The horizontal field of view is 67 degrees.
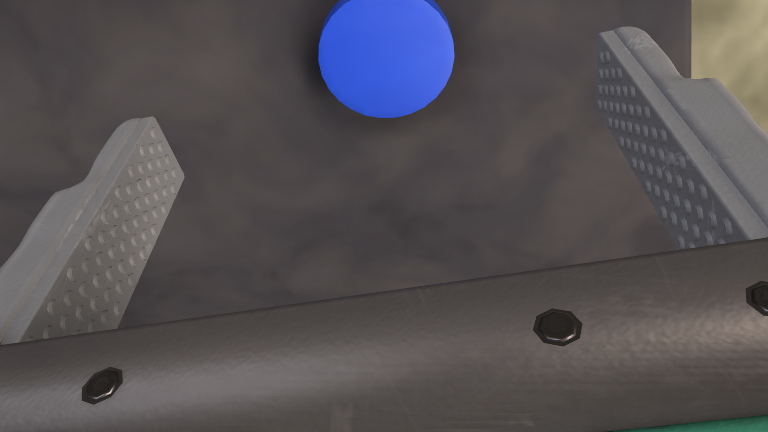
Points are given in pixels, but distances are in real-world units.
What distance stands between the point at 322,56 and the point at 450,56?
0.04m

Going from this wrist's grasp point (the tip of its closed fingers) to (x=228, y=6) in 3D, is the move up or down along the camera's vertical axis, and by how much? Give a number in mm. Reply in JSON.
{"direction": "up", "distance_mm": 39}

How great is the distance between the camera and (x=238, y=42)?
0.635 feet

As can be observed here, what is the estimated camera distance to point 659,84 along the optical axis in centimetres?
11.3

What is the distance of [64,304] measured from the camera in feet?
0.35

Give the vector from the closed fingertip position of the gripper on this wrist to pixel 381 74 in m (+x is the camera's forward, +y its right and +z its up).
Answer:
(0.041, 0.002, 0.019)

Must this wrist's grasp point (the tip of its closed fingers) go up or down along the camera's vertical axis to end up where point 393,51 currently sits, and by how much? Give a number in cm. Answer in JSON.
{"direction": "up", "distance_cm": 2.5}

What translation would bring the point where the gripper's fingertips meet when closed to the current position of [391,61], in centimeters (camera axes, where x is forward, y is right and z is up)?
(3.9, 0.5, 2.3)

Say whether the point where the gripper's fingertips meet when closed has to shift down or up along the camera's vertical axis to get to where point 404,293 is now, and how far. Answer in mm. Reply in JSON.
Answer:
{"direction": "down", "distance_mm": 36}

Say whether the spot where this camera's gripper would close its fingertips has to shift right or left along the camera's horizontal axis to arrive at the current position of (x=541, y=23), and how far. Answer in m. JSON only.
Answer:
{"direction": "right", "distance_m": 0.054}

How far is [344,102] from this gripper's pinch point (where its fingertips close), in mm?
51

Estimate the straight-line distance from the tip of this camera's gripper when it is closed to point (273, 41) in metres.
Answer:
0.06

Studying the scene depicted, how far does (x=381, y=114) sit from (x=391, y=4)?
3.8cm

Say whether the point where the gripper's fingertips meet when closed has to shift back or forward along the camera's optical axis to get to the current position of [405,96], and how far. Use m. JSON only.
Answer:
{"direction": "forward", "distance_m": 0.047}

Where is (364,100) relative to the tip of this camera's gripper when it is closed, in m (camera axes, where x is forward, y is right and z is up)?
(0.047, -0.004, 0.012)

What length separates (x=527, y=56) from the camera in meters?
0.20

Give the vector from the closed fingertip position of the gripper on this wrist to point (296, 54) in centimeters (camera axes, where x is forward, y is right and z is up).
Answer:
(4.6, -2.7, 2.7)

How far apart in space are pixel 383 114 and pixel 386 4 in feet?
0.12

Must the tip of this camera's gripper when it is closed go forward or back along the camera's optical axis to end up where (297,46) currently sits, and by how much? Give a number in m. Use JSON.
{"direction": "forward", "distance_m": 0.044}

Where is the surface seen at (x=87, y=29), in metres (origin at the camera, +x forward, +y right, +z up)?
(0.190, -0.096, 0.061)
